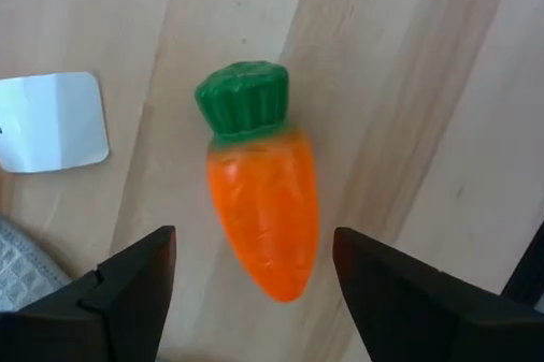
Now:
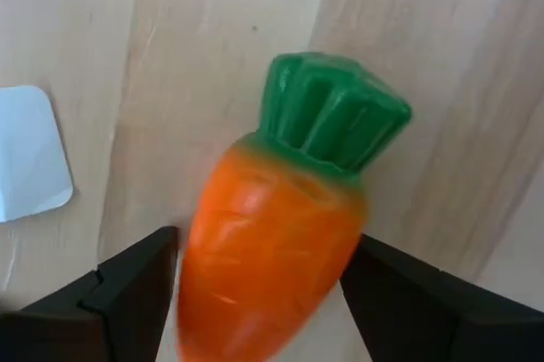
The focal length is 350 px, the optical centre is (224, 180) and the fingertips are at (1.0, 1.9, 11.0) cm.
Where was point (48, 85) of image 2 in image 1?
[98, 73]
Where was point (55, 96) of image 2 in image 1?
[102, 81]
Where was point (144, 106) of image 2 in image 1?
[165, 93]
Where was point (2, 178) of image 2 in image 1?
[61, 137]
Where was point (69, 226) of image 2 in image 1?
[103, 177]
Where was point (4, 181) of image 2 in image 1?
[61, 139]
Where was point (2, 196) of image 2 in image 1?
[59, 151]
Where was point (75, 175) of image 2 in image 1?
[111, 139]
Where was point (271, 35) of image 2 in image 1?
[256, 46]
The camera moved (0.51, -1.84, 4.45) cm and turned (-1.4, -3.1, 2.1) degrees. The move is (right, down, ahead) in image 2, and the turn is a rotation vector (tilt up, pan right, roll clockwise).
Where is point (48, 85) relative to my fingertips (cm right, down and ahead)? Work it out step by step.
Match in image 1: (98, 73)
Lens distortion: small
Corrected for the turn = (98, 73) rotated by (1.4, 3.1, -2.1) degrees = (114, 70)
Shift in x = 114 − 48 = 66 px
Pixels from centre = 114 − 224 = -110 px
Depth = (focal length × move right − pixels from centre × move ahead) ÷ shift = (350 × 0.51 − (-110) × 4.45) ÷ 66 = (178.5 − (-489.5)) ÷ 66 = 668 ÷ 66 = 10.1 cm
Right of the camera = (x − centre x) × depth ÷ focal length = (48 − 224) × 10.1 ÷ 350 = -5.1 cm
Down from the camera = (y − centre y) × depth ÷ focal length = (85 − 180) × 10.1 ÷ 350 = -2.7 cm
From the fingertips = (right, down, depth) − fingertips = (-5.1, -2.7, 10.1) − (1.0, 1.9, 11.0) = (-6.1, -4.6, -0.9) cm
If I closed now, would that point be between the fingertips? no
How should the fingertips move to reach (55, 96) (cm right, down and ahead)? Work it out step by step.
Match in image 1: (102, 81)
Lens distortion: small
Corrected for the turn = (102, 81) rotated by (1.4, 3.1, -2.1) degrees = (118, 78)
Shift in x = 118 − 55 = 63 px
Pixels from centre = 118 − 224 = -106 px
Depth = (focal length × move right − pixels from centre × move ahead) ÷ shift = (350 × 0.51 − (-106) × 4.45) ÷ 63 = (178.5 − (-471.7)) ÷ 63 = 650.2 ÷ 63 = 10.3 cm
Right of the camera = (x − centre x) × depth ÷ focal length = (55 − 224) × 10.3 ÷ 350 = -5.0 cm
Down from the camera = (y − centre y) × depth ÷ focal length = (96 − 180) × 10.3 ÷ 350 = -2.5 cm
From the fingertips = (right, down, depth) − fingertips = (-5.0, -2.5, 10.3) − (1.0, 1.9, 11.0) = (-6.0, -4.4, -0.7) cm
If I closed now, would that point be between the fingertips? no
